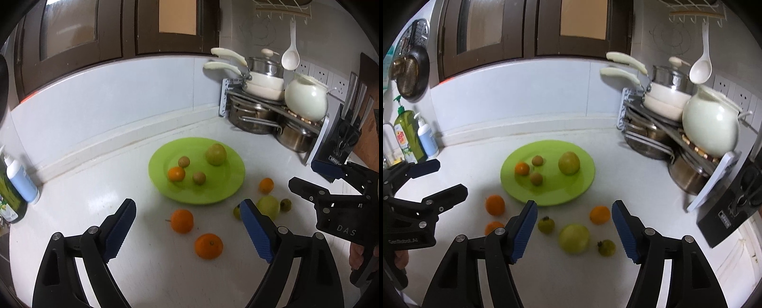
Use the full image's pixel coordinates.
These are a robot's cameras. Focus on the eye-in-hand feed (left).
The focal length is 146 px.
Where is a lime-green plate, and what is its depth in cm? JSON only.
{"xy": [227, 187], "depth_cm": 28.8}
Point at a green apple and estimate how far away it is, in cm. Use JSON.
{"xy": [216, 154], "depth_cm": 33.1}
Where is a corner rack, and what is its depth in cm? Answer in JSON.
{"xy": [272, 104], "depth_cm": 39.9}
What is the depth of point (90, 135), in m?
0.348
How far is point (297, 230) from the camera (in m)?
0.208
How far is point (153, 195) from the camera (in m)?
0.289
